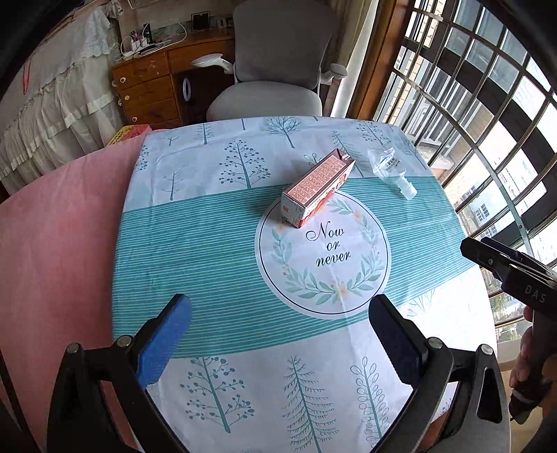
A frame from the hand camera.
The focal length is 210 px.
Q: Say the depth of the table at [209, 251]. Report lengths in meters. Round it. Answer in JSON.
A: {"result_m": 0.27}
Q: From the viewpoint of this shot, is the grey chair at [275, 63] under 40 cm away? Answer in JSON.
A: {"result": false}
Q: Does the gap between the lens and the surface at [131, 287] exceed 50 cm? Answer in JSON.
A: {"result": false}
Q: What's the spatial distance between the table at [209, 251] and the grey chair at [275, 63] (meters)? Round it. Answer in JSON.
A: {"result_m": 0.98}
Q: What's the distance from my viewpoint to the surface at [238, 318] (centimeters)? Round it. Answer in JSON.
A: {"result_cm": 24}
